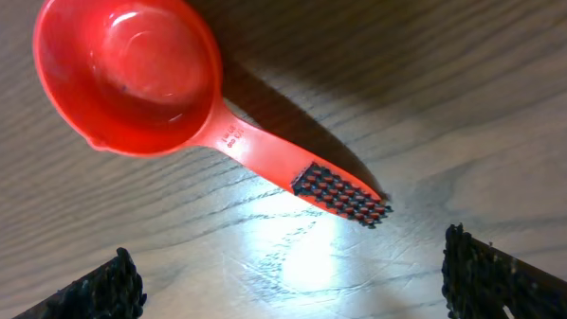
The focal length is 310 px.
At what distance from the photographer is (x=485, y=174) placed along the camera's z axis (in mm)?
146

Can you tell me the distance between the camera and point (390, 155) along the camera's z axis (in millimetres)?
147

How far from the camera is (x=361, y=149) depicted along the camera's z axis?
0.147 metres

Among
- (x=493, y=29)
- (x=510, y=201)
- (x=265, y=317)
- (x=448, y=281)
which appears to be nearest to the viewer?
(x=448, y=281)

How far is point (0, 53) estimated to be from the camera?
0.474 ft

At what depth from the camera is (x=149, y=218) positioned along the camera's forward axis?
168 mm

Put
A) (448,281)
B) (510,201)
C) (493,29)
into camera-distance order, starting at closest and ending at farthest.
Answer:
(448,281) < (493,29) < (510,201)

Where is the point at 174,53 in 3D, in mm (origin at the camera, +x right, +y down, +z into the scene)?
(-47, -46, 133)

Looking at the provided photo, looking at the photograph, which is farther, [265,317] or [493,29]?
[265,317]

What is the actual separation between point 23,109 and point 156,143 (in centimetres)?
8.3

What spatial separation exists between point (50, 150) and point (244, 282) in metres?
0.126

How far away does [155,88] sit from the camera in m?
0.140

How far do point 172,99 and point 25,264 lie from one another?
0.484ft

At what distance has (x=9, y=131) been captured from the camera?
6.18 inches

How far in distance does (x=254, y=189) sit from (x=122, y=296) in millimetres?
80

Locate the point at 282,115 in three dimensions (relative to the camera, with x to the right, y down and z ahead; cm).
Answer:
(-0.1, -2.1, 14.4)

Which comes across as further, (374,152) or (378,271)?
(378,271)

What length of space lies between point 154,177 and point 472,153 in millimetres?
157

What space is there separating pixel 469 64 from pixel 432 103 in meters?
0.021

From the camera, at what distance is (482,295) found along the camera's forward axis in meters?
0.068

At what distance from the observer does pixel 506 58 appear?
0.129m

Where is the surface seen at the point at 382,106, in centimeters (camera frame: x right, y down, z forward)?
(4.5, -2.4, 14.0)

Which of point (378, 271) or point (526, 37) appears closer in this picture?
point (526, 37)
